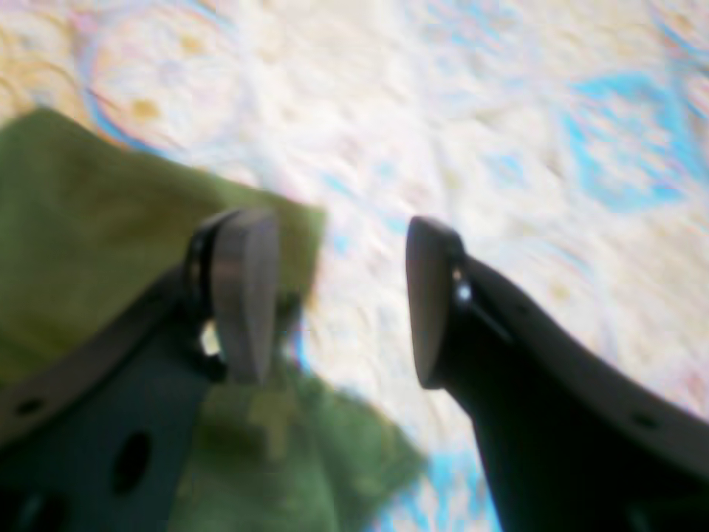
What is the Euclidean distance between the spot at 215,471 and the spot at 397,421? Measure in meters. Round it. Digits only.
0.10
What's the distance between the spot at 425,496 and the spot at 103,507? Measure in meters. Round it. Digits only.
0.19
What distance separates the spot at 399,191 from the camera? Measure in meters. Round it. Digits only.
0.23
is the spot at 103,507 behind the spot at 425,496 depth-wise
No.
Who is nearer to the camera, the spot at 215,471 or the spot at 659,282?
spot at 215,471
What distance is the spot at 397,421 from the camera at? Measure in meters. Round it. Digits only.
0.22
